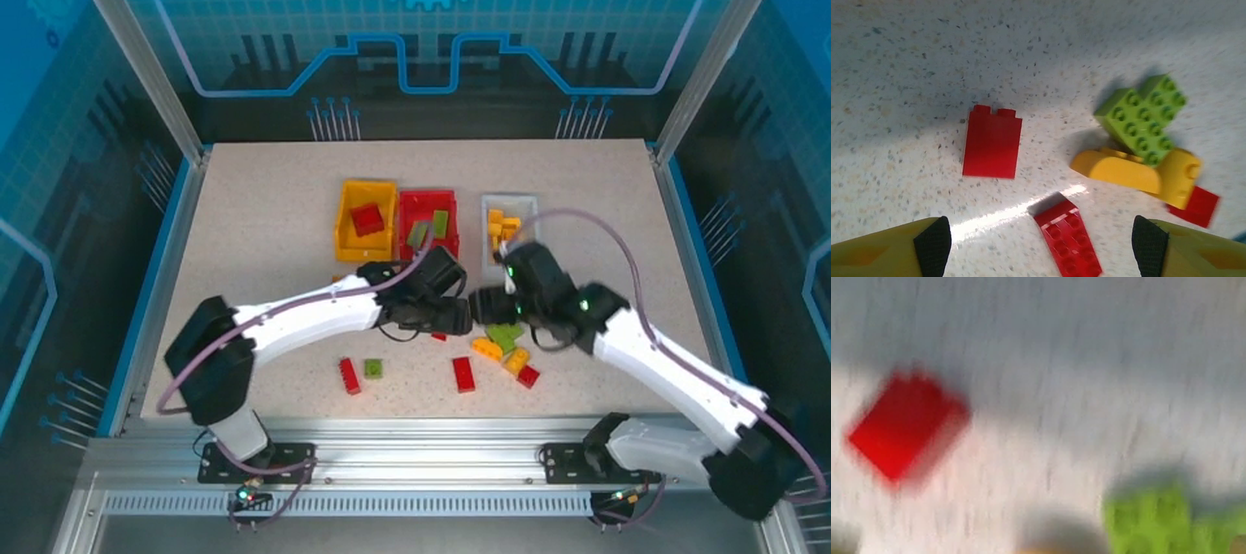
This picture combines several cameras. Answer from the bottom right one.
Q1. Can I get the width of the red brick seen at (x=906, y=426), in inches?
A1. 1.7 inches

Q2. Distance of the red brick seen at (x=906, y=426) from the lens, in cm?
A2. 23.9 centimetres

